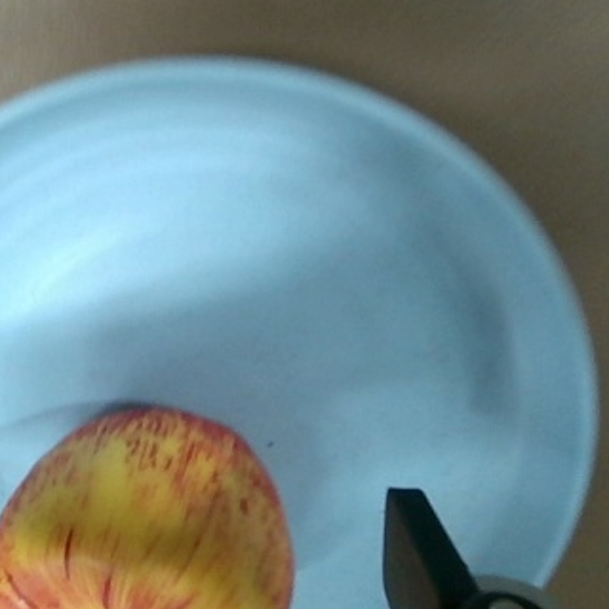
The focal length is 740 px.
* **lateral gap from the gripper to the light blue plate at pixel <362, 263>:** 4.9 cm to the right
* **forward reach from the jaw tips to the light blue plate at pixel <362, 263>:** 3.5 cm
